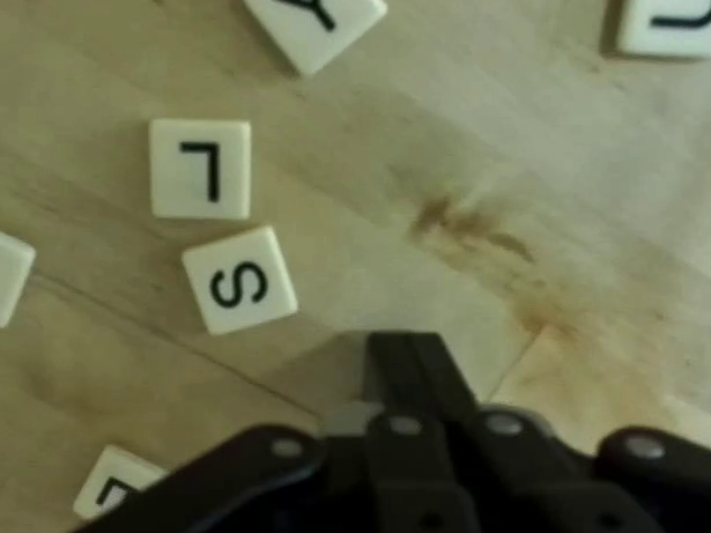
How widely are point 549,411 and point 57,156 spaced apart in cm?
11.3

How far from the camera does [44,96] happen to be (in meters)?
0.157

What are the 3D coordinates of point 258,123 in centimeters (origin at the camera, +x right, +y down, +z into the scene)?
(-1.9, -2.7, 16.1)

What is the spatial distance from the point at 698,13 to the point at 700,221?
0.039 metres

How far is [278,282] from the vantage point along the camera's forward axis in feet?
0.548

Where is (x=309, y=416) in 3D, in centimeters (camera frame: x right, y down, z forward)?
(-1.0, 3.2, 18.1)

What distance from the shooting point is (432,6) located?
0.513 feet

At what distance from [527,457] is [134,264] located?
0.285ft

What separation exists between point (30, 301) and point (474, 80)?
0.098 m

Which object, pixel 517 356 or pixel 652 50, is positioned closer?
pixel 652 50

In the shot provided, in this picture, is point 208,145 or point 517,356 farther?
point 517,356

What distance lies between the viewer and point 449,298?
17.4cm

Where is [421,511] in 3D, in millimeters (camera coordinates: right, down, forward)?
(7, 28, 99)

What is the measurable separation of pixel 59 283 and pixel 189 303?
27 mm

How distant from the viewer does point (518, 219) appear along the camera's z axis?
0.170 metres

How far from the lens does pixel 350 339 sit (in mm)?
176

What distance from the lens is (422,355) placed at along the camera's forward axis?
15.7 cm

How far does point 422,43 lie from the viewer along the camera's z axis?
158mm

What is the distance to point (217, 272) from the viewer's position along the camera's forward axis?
166 mm

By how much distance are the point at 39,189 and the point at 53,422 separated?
2.06 inches
